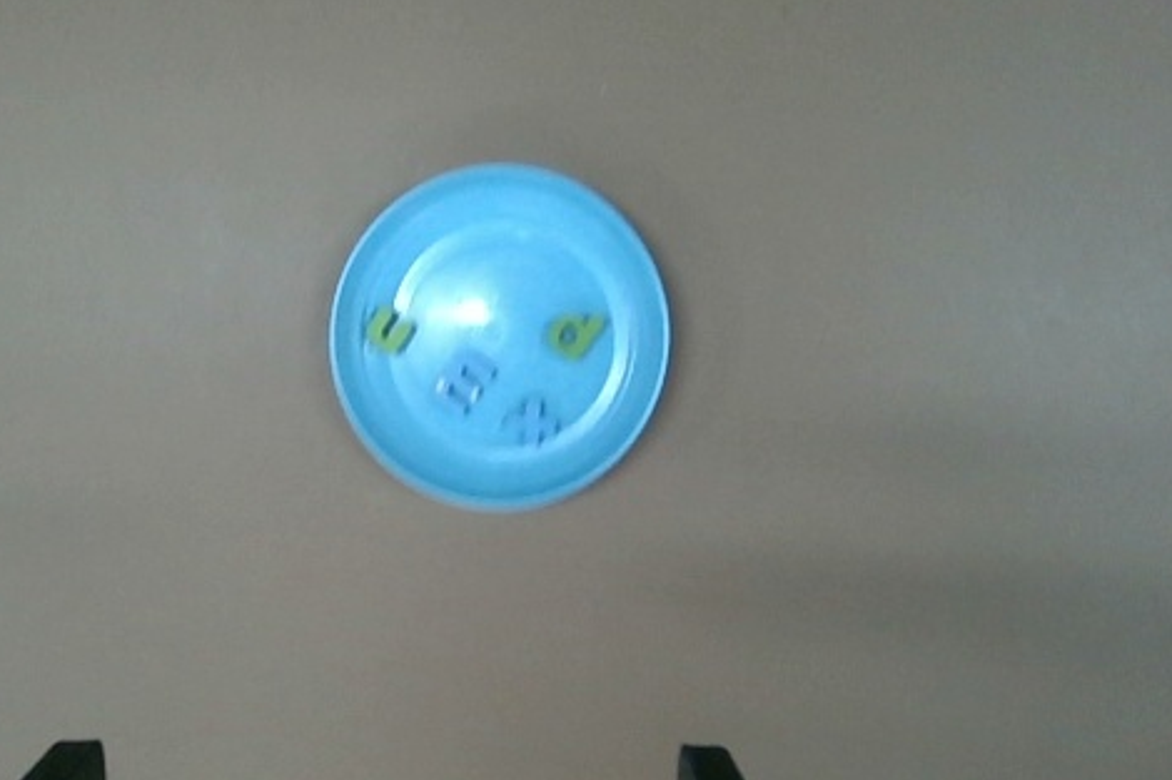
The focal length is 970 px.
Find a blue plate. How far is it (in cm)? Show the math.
Pixel: (502, 325)
Edges: (498, 165), (498, 509)
Size in the image = 509 − 165 = 344 px
Physical size ≈ 20.2 cm
Depth = focal length × physical size ÷ size in the image = 970 × 20.2 ÷ 344 = 57.0 cm
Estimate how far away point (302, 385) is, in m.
0.610
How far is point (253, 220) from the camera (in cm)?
60.5
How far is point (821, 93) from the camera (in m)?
0.549
